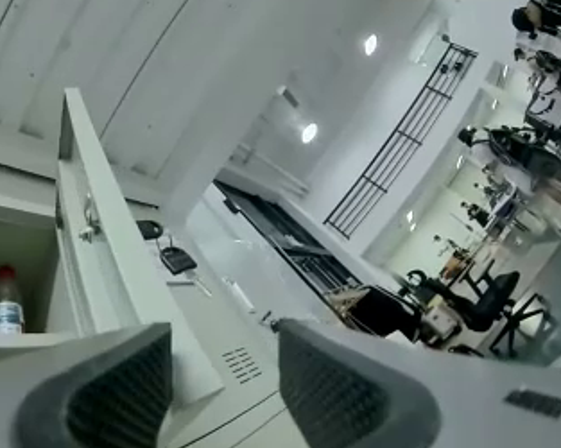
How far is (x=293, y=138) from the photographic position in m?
5.81

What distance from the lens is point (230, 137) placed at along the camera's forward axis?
163.1 cm

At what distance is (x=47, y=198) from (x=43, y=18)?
0.84 metres

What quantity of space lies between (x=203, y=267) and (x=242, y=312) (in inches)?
5.50

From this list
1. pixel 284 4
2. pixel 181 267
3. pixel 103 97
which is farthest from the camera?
pixel 284 4

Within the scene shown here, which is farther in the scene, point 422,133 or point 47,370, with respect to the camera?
point 422,133

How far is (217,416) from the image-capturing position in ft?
1.09

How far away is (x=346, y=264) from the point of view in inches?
217.53

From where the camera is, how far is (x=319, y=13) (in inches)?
59.71

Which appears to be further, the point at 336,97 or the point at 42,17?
the point at 336,97

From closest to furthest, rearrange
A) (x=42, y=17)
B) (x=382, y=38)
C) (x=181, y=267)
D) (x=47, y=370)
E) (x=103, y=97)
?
(x=47, y=370)
(x=181, y=267)
(x=42, y=17)
(x=103, y=97)
(x=382, y=38)

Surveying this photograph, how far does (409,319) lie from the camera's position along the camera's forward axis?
2438 mm

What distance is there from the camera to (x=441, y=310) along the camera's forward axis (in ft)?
12.24

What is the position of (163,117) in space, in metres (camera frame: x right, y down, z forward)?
(-0.702, -0.655, 1.468)

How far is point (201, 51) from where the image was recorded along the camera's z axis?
52.76 inches

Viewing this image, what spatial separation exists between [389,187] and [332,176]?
4.569 feet

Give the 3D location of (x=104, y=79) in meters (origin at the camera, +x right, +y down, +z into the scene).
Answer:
(-0.884, -0.741, 1.079)

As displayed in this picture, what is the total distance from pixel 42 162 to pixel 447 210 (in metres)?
7.20

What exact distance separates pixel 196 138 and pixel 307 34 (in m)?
1.03

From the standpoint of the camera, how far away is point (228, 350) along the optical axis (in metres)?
0.46

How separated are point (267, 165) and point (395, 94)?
151.72 inches

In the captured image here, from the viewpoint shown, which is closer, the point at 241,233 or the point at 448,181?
the point at 241,233

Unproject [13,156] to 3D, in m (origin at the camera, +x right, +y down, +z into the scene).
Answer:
(-1.211, -0.286, 0.845)
